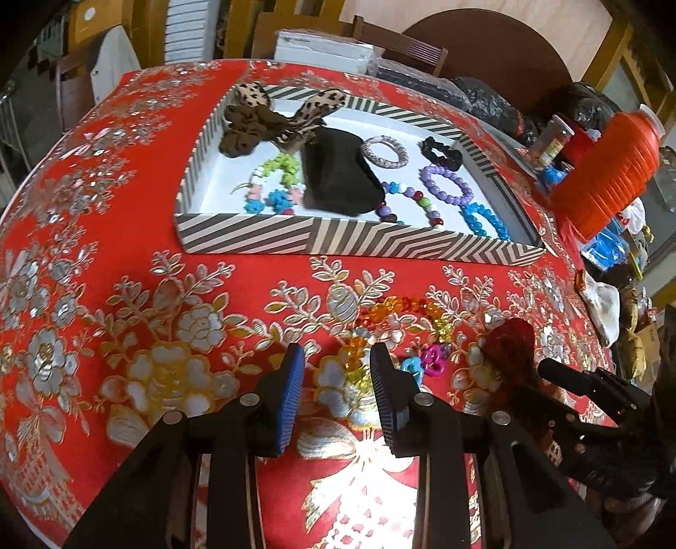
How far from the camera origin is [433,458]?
51 mm

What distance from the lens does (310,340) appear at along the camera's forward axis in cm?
14.3

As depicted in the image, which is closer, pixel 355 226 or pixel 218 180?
pixel 355 226

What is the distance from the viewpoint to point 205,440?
0.201ft

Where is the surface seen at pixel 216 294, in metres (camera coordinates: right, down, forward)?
(-0.072, 0.006, 0.141)

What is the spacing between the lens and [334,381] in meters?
0.134

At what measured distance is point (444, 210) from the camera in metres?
0.239

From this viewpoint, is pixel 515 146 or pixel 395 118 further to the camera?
pixel 515 146

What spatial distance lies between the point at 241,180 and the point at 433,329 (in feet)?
0.599

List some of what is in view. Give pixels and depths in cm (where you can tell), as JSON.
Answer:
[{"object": "black pouch", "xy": [338, 178], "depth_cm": 17.3}, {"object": "orange ribbed jug", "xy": [609, 168]}, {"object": "striped tray", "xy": [359, 245], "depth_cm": 16.3}, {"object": "colourful bead bracelet", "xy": [402, 307]}, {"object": "dark red pouch", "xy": [507, 338], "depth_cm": 16.8}]

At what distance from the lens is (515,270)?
23.2 cm

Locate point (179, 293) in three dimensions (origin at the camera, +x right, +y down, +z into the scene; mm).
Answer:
(-94, 6, 134)

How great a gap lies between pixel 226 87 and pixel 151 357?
1.321ft

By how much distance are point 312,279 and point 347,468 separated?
114 millimetres

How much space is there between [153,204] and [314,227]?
13.6 centimetres

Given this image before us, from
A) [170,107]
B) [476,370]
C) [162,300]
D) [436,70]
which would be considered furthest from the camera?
[436,70]

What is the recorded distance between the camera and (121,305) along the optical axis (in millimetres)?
118

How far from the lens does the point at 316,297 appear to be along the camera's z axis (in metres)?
0.157
